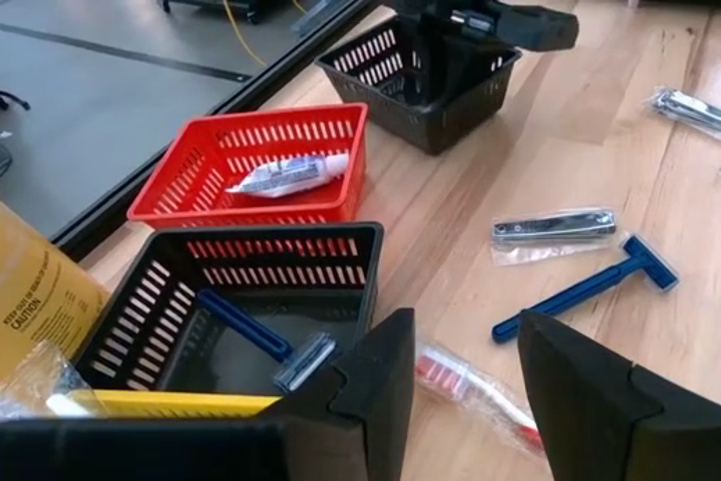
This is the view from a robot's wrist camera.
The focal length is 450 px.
| claw tip to the yellow canister at x=31, y=300 distance | 251mm |
